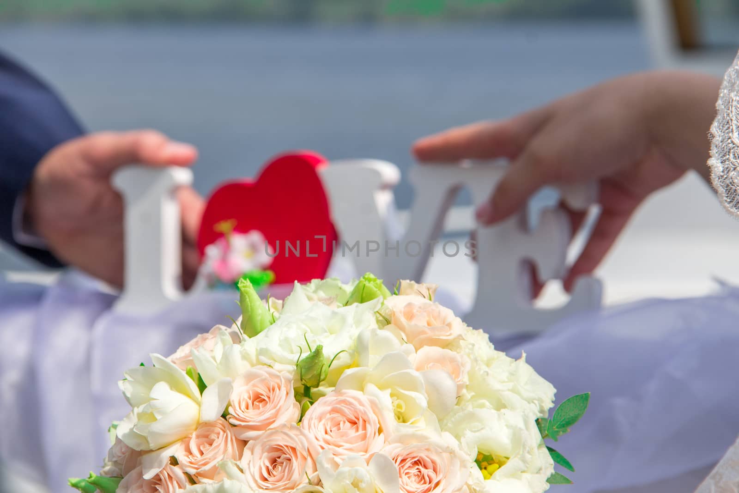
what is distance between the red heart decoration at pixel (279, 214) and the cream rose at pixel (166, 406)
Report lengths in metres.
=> Close to 0.377 m.
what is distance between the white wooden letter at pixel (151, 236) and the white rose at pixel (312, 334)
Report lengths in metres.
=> Close to 0.425 m.
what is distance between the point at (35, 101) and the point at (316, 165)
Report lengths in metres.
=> Close to 0.310 m.
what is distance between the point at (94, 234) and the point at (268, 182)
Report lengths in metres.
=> Close to 0.200 m.
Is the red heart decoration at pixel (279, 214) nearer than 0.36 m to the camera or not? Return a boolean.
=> false
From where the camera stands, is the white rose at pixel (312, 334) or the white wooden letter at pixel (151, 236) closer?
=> The white rose, I think.
